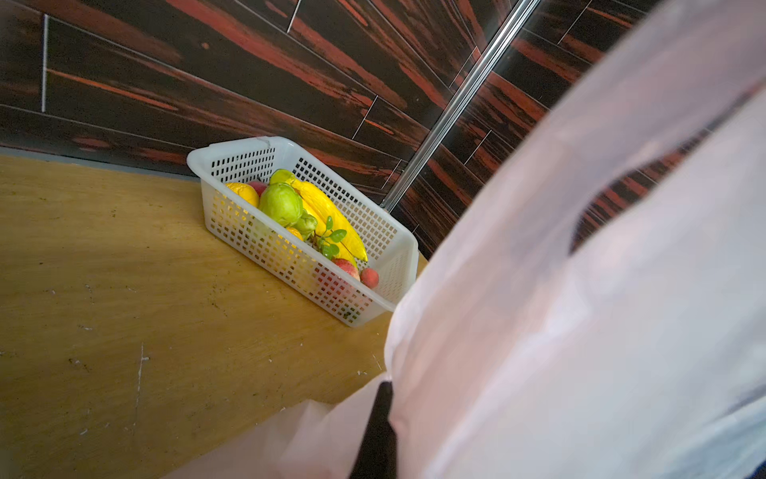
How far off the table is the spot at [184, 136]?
Measured up from the table, the spot at [184, 136] is at 5.7cm.

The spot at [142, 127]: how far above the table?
The spot at [142, 127] is 5.4cm above the table.

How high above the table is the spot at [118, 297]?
Relative to the table, the height of the spot at [118, 297] is 0.0cm.

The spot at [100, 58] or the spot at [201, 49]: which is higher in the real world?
The one that's higher is the spot at [201, 49].

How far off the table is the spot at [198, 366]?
Relative to the table, the height of the spot at [198, 366] is 0.0cm.

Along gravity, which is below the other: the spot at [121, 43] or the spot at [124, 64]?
Of the spot at [121, 43] and the spot at [124, 64], the spot at [124, 64] is lower.

